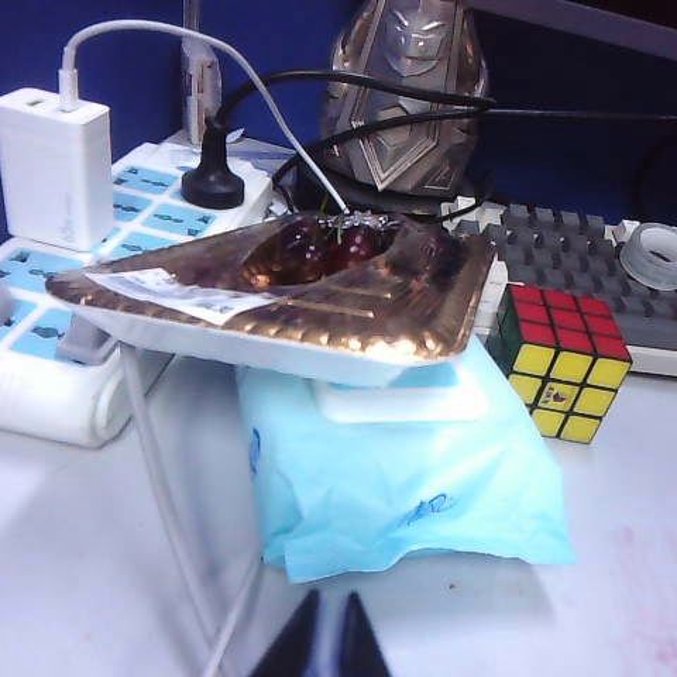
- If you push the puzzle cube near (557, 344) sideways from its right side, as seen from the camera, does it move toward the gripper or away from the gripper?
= toward the gripper
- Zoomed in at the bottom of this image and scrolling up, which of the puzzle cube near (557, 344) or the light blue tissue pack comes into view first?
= the light blue tissue pack
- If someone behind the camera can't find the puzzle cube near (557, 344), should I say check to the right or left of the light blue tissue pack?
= right
